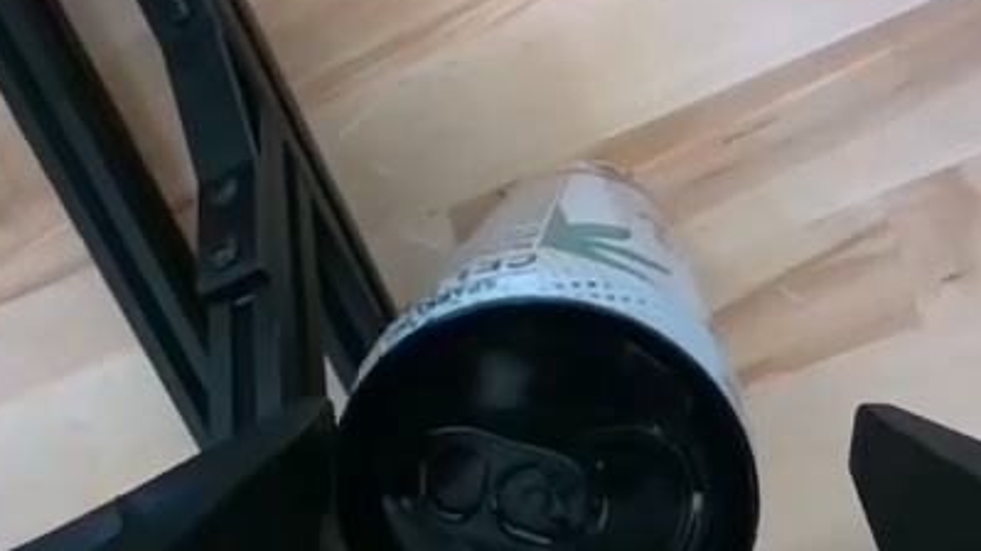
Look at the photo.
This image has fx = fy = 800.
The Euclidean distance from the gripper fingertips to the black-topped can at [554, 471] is 1.1 centimetres.
